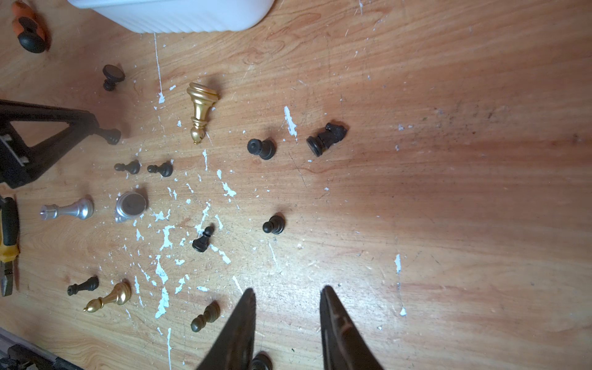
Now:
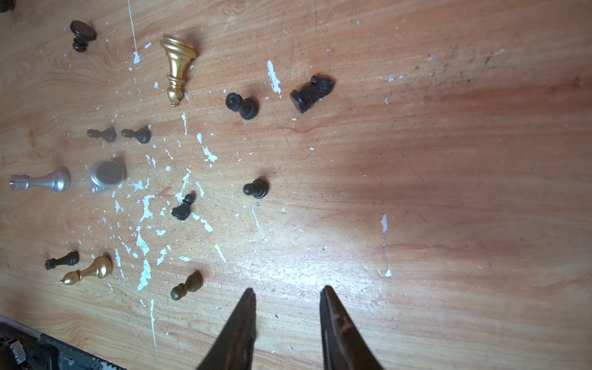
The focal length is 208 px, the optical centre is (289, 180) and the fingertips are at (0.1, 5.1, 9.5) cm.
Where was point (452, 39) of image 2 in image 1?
[457, 95]
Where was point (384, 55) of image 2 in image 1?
[394, 106]
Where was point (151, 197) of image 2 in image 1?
[171, 227]
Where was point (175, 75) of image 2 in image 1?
[199, 117]
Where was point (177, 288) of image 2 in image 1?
[197, 320]
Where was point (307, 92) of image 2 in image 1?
[323, 139]
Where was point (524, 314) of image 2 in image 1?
[539, 358]
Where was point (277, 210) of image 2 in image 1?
[294, 245]
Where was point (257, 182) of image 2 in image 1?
[274, 219]
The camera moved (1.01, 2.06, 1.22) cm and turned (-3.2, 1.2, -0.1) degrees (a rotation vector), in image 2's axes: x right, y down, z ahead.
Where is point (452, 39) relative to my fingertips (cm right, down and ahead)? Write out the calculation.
Match in image 1: (457, 95)
Lens distortion: small
Without the rotation = (457, 95) rotated by (3.2, -1.2, 0.1) degrees = (454, 83)
Shift in y = 83 - 39 = 44 px
Pixels from centre = 83 - 180 = -97 px
Depth = (focal length * move down - pixels from centre * move ahead) / shift = (208 * 2.06 - (-97) * 1.22) / 44 = (428.48 - (-118.34)) / 44 = 546.82 / 44 = 12.4 cm
Right of the camera ~ 9.8 cm
Down from the camera ~ -7.9 cm
Offset = (right, down, depth) - fingertips = (9.8, -7.9, 12.4) - (0.1, 5.1, 9.5) = (9.7, -13.0, 2.9) cm
Between the fingers? no
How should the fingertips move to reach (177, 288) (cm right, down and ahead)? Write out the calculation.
Match in image 1: (197, 320)
Lens distortion: small
Without the rotation = (197, 320) rotated by (3.2, -1.2, 0.1) degrees = (195, 305)
Shift in x = 195 - 177 = 18 px
Pixels from centre = 195 - 289 = -94 px
Depth = (focal length * move right - pixels from centre * move ahead) / shift = (208 * 1.01 - (-94) * 1.22) / 18 = (210.08 - (-114.68)) / 18 = 324.76 / 18 = 18.0 cm
Right of the camera ~ -9.6 cm
Down from the camera ~ 8.8 cm
Offset = (right, down, depth) - fingertips = (-9.6, 8.8, 18.0) - (0.1, 5.1, 9.5) = (-9.7, 3.7, 8.5) cm
Between the fingers? no
